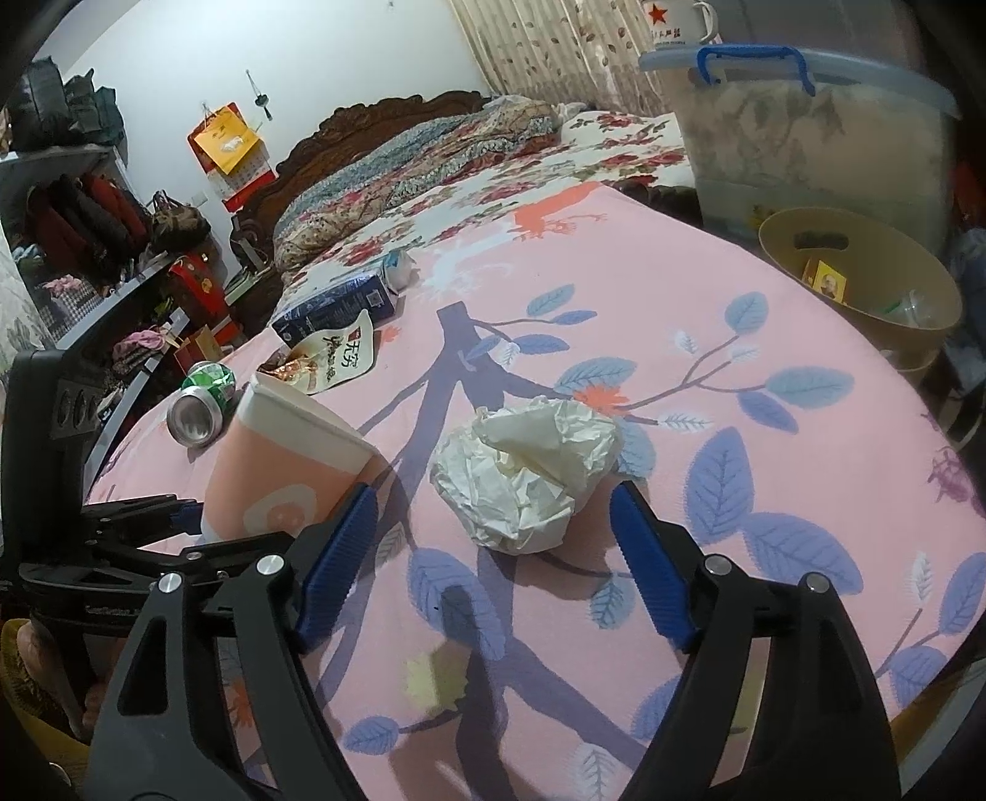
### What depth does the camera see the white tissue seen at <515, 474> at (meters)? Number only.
0.117

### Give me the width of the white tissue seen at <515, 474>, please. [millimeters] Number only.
49

